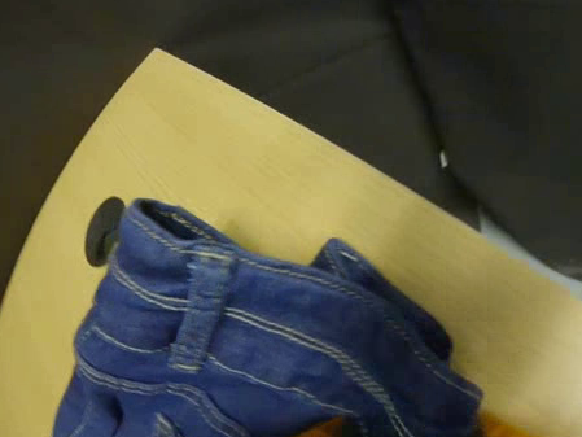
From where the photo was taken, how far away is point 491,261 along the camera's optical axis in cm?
13.5

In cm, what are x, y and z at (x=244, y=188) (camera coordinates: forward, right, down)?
(20.8, -2.4, -1.7)

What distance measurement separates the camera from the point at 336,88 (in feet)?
1.362

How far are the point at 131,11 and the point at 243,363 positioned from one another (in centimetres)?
30.6

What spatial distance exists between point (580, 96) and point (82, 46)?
0.426m

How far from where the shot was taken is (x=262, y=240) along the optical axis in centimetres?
19.1

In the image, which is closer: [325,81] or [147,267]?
[147,267]

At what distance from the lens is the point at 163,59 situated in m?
0.304

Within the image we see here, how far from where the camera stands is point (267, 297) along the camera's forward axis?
13.5 cm

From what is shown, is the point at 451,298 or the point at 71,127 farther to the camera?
the point at 71,127

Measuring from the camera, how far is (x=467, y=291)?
135mm

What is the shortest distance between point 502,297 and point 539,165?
326mm

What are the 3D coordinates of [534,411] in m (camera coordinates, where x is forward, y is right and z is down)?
(0.107, 0.077, 0.075)

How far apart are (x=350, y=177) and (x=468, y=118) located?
29.4 cm

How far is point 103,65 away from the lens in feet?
0.992

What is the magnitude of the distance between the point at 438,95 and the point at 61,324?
0.428m

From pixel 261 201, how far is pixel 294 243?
0.106 ft

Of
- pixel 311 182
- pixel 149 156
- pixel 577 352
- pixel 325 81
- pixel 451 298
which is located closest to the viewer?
pixel 577 352

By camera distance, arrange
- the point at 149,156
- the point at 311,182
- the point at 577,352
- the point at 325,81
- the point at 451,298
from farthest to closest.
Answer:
the point at 325,81 → the point at 149,156 → the point at 311,182 → the point at 451,298 → the point at 577,352

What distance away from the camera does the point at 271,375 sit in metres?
0.131

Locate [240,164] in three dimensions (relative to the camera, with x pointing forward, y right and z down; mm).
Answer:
(215, -27, -32)

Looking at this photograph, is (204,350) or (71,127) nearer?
(204,350)

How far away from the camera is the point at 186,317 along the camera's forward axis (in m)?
0.139
